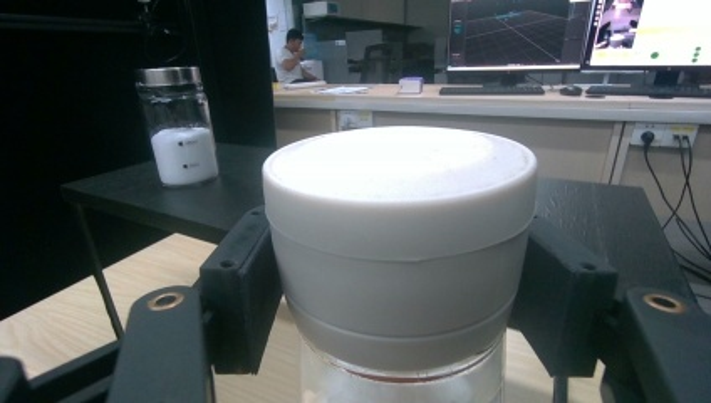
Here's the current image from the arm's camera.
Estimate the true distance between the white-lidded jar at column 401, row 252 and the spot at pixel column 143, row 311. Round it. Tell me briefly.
5 cm
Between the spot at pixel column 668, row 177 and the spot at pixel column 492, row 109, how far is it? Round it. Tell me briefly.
Somewhere around 59 cm.
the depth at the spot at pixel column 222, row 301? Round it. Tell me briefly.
Roughly 7 cm from the viewpoint.
